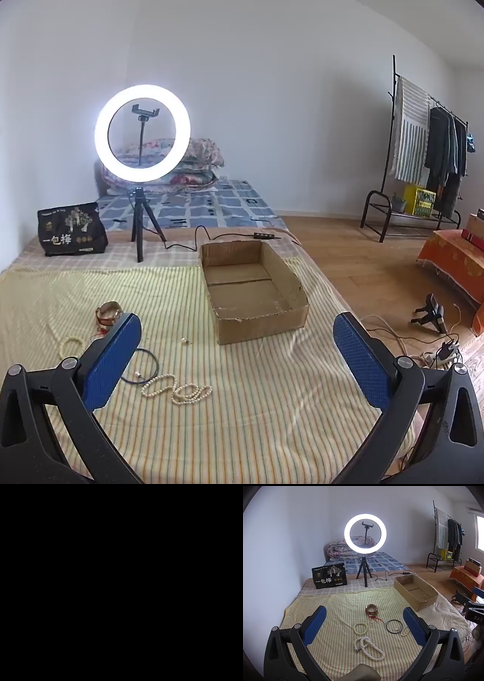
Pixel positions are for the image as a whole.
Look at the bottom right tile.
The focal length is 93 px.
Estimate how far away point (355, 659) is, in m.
0.215
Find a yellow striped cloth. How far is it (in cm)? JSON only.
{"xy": [336, 606], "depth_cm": 44.4}
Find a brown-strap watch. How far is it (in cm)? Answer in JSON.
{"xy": [371, 609], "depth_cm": 41.9}
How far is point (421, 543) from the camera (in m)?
1.762
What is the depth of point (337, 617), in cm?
37.8
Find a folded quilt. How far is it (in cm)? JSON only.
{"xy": [339, 549], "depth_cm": 122.5}
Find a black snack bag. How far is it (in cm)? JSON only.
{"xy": [329, 576], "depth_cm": 59.6}
